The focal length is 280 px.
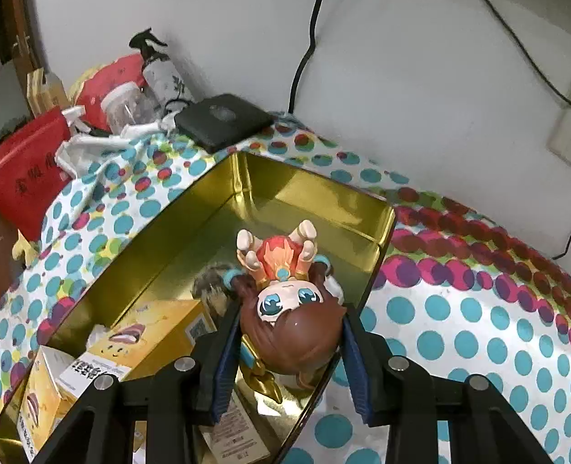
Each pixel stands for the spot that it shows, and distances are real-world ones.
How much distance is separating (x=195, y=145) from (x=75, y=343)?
0.271 meters

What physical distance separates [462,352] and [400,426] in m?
0.172

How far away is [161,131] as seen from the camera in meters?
0.354

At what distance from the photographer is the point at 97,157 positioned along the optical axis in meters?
0.343

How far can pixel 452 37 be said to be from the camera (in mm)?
179

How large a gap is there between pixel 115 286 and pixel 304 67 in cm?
31.0

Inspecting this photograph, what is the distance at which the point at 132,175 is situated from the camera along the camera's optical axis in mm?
310

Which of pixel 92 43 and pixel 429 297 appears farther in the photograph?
pixel 92 43

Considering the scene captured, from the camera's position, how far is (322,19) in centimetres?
24.4

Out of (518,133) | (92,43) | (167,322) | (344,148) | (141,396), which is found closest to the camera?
(141,396)

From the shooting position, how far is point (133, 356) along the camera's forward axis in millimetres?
101

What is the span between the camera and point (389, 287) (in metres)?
0.214

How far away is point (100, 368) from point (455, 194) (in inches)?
13.91

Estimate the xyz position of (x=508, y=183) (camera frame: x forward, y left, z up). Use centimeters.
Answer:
(22.8, -23.9, 5.4)

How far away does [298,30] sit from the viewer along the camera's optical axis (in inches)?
10.65

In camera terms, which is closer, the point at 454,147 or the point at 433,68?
the point at 433,68

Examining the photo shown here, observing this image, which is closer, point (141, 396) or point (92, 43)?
point (141, 396)

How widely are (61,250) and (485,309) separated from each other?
43.0 centimetres

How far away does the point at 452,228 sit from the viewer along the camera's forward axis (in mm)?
255

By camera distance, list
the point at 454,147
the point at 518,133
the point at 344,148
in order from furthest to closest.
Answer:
1. the point at 344,148
2. the point at 454,147
3. the point at 518,133

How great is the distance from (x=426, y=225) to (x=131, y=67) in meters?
0.536

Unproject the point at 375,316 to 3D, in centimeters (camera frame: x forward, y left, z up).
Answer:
(19.8, -6.8, -6.4)

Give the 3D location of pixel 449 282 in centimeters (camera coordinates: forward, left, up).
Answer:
(21.4, -14.5, -4.4)
